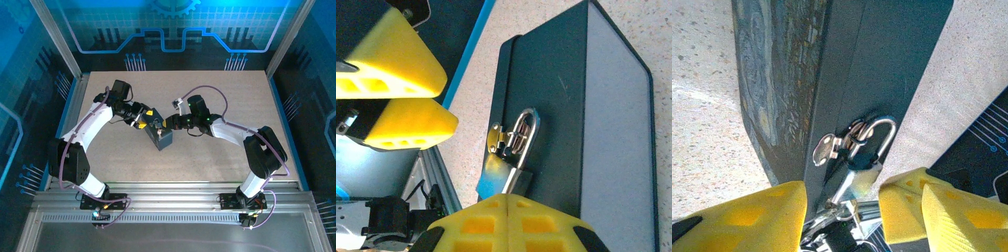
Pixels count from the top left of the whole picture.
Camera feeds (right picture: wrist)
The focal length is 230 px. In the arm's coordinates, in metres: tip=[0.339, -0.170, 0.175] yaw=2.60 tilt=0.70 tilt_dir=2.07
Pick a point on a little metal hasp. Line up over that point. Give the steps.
Little metal hasp: at (828, 146)
Spot straight below the gripper: (820, 136)
Gap right in the image ≈ 0.002 m
Gap up in the image ≈ -0.009 m
Image right, in the arm's axes = (cos(yaw), sin(yaw)) = (cos(2.60), sin(2.60)) = (-0.857, 0.516)
Image up, in the arm's axes = (-sin(yaw), cos(yaw)) = (-0.516, -0.857)
Move = gap right × image right + gap up × image up = 0.002 × (-0.857, 0.516) + (-0.009) × (-0.516, -0.857) = (0.003, 0.009) m
Target = tip + move = (0.339, -0.170) + (0.003, 0.009) = (0.342, -0.161) m
Length of the move = √(0.003² + 0.009²) = 0.009 m
Lined up before moving (within 0.02 m)? 0.009 < 0.02, so yes
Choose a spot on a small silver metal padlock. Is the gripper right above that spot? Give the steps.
Small silver metal padlock: at (865, 181)
Spot straight below the gripper: (820, 136)
Gap right in the image ≈ 0.017 m
Gap up in the image ≈ -0.044 m
Image right, in the arm's axes = (cos(yaw), sin(yaw)) = (cos(2.60), sin(2.60)) = (-0.857, 0.516)
Image up, in the arm's axes = (-sin(yaw), cos(yaw)) = (-0.516, -0.857)
Move = gap right × image right + gap up × image up = 0.017 × (-0.857, 0.516) + (-0.044) × (-0.516, -0.857) = (0.008, 0.046) m
Target = tip + move = (0.339, -0.170) + (0.008, 0.046) = (0.347, -0.124) m
Length of the move = √(0.008² + 0.046²) = 0.047 m
Lined up (within 0.02 m)? 0.047 ≥ 0.02, so no
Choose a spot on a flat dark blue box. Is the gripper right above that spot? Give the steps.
Flat dark blue box: at (866, 46)
Spot straight below the gripper: (820, 136)
Gap right in the image ≈ 0.028 m
Gap up in the image ≈ 0.040 m
Image right, in the arm's axes = (cos(yaw), sin(yaw)) = (cos(2.60), sin(2.60)) = (-0.857, 0.516)
Image up, in the arm's axes = (-sin(yaw), cos(yaw)) = (-0.516, -0.857)
Move = gap right × image right + gap up × image up = 0.028 × (-0.857, 0.516) + 0.040 × (-0.516, -0.857) = (-0.045, -0.020) m
Target = tip + move = (0.339, -0.170) + (-0.045, -0.020) = (0.294, -0.190) m
Length of the move = √((-0.045)² + (-0.020)²) = 0.049 m
Lined up (within 0.02 m)? 0.049 ≥ 0.02, so no
